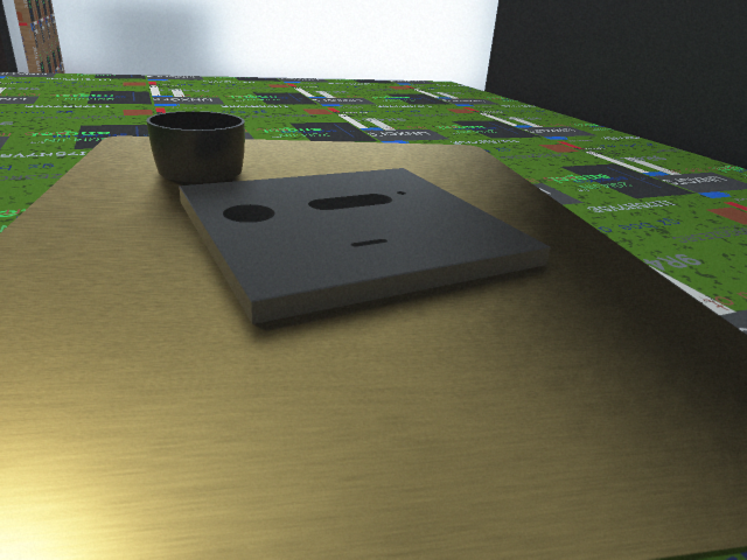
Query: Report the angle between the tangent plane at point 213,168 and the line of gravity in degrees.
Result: About 9°
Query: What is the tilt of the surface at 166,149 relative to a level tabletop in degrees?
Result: About 86°
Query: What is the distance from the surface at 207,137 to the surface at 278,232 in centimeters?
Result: About 11.9 cm
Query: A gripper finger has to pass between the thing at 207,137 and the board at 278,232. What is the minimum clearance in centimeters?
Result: About 3.3 cm
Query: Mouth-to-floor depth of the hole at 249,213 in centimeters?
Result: About 0.9 cm
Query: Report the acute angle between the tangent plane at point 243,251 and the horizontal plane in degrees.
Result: About 0°
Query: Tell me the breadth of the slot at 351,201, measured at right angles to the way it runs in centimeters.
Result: About 1.9 cm
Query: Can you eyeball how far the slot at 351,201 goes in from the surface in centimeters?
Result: About 0.7 cm
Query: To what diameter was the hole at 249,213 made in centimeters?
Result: About 2.7 cm
